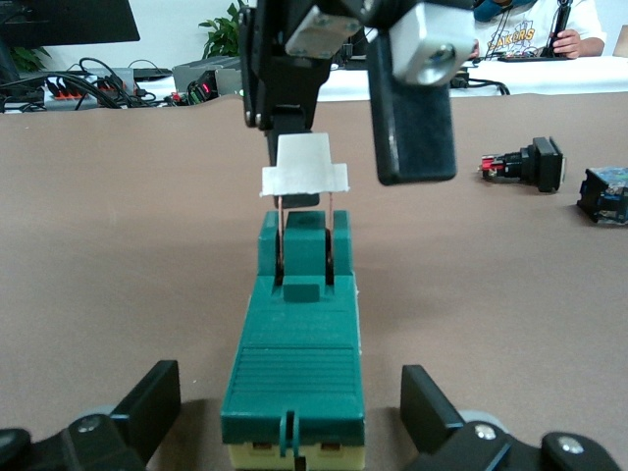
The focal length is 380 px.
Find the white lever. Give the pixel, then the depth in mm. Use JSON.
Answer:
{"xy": [304, 174], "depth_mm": 176}

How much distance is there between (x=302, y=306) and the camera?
14.9cm

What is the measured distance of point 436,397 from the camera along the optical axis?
121mm

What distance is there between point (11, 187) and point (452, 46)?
411mm

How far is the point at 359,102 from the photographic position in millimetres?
666

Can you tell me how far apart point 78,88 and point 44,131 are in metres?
0.188

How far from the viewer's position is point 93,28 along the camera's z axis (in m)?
0.912

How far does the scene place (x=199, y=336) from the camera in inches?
7.14

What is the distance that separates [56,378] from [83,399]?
21mm

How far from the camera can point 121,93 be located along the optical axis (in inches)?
28.59

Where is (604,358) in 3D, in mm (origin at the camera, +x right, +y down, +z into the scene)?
(124, 51, 162)

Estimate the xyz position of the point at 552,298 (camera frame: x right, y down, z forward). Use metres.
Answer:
(0.123, 0.031, 0.197)

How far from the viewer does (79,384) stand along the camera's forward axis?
0.158 m

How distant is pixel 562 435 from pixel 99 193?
36.5cm

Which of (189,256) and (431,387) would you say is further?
(189,256)

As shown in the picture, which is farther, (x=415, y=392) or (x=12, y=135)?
(x=12, y=135)

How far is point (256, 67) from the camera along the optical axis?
17.8cm

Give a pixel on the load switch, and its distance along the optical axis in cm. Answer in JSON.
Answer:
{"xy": [294, 363], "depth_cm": 12.5}

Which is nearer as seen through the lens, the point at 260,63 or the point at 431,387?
the point at 431,387
